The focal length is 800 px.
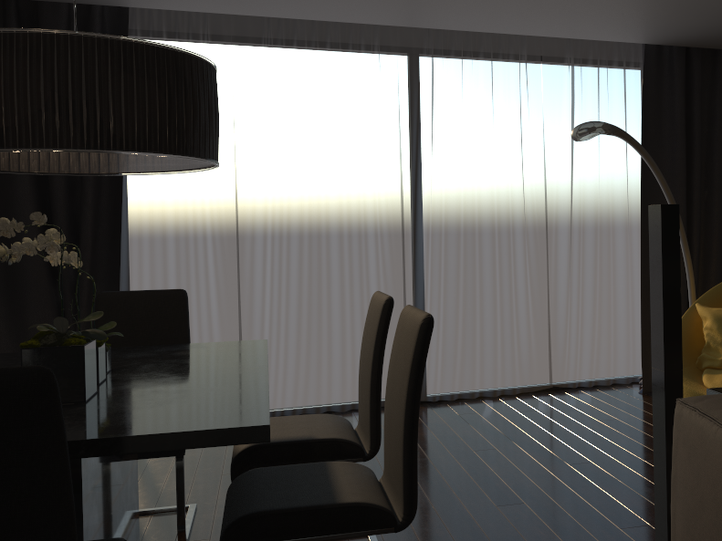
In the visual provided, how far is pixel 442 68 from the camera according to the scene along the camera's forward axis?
557cm

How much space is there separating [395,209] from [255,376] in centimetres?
316

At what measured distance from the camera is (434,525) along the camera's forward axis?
330 centimetres

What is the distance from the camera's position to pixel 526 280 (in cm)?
572

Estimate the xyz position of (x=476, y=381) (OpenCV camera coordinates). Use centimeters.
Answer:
(82, 79, 570)

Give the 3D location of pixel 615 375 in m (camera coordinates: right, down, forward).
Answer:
(1.94, 0.81, 5.99)

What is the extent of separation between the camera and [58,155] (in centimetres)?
236

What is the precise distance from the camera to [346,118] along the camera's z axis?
5496 millimetres

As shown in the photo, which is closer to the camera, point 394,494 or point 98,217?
point 394,494

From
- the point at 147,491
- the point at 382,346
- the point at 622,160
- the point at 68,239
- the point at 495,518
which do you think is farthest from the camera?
the point at 622,160

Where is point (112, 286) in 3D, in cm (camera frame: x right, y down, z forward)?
(-146, 9, 506)

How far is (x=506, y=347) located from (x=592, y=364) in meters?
0.71

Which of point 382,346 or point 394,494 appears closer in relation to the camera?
point 394,494

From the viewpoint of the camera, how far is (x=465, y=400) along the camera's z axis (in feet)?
18.7

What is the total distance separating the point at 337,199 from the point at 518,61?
5.48 feet

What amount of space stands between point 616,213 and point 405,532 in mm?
3544

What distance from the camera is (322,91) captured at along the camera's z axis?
17.9 feet

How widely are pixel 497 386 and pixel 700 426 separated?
11.8 ft

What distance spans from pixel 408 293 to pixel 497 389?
964 millimetres

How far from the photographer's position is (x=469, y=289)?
5684mm

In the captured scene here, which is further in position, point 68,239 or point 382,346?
point 68,239

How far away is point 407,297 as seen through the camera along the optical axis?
5589 mm

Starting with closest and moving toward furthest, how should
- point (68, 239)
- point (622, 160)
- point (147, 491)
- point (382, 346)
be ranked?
1. point (382, 346)
2. point (147, 491)
3. point (68, 239)
4. point (622, 160)
